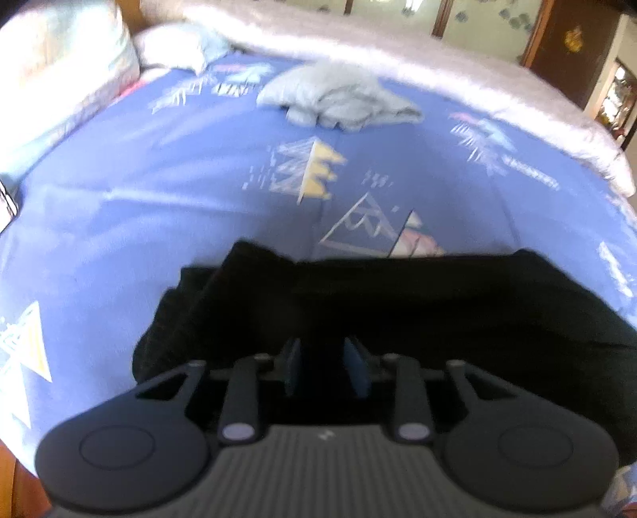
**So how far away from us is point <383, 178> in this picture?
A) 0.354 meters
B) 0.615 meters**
A

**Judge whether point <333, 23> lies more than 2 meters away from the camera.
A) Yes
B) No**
B

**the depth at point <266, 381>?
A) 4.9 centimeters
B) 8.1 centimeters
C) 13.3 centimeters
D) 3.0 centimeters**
B

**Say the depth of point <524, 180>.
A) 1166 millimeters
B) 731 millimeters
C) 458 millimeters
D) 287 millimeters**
C

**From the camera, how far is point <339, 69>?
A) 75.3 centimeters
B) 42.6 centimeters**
B

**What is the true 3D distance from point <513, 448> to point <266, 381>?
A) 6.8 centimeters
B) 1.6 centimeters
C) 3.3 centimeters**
A

